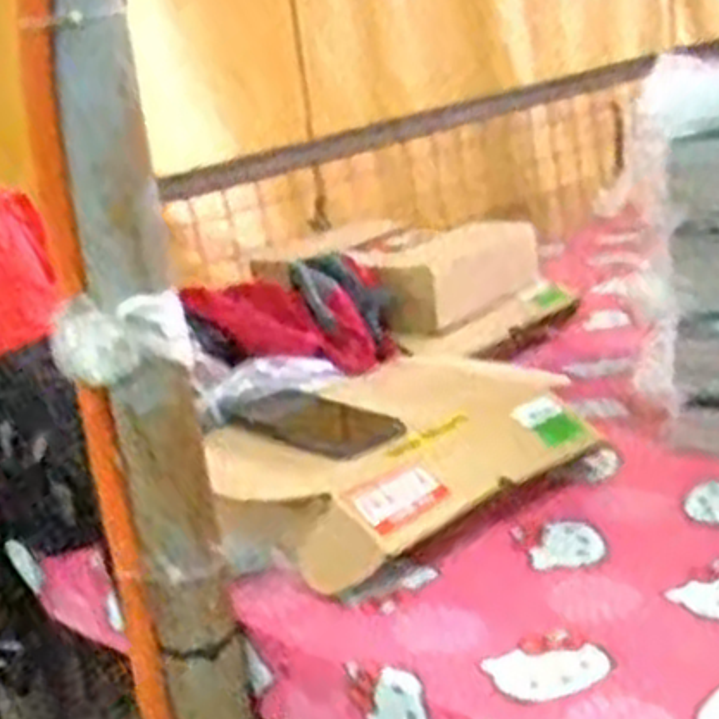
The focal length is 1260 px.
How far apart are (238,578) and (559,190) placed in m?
1.320

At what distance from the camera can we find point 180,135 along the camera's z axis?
1.803 metres

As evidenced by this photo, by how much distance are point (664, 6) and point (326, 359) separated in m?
1.602

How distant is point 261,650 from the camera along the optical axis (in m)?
0.929

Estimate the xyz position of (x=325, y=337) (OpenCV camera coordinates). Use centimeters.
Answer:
(-3.4, -2.2, 124.4)

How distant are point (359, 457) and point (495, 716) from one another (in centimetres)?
30.5

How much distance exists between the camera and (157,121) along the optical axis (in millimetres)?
1787

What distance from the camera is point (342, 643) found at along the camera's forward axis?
0.887 metres

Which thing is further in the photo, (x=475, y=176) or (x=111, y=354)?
(x=475, y=176)

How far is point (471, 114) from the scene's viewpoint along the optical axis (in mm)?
1856

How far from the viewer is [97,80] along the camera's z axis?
79.8cm

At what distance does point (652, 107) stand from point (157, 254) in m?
0.462

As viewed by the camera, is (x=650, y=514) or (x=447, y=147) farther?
(x=447, y=147)

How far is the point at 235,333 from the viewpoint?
4.064ft

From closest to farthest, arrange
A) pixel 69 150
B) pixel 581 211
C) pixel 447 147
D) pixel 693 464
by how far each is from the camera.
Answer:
pixel 69 150
pixel 693 464
pixel 447 147
pixel 581 211

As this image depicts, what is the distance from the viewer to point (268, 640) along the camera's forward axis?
0.924m

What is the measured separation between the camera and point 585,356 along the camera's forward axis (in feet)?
4.824

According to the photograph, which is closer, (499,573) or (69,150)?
(69,150)

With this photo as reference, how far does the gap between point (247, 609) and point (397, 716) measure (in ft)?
0.512

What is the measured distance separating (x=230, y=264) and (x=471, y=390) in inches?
24.18

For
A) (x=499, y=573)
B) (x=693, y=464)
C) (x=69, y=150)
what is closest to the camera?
(x=69, y=150)

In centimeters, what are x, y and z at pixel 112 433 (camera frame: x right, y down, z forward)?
(-16.9, 5.1, 87.4)

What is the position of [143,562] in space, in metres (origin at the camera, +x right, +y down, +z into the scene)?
(-0.151, 0.142, 0.894)
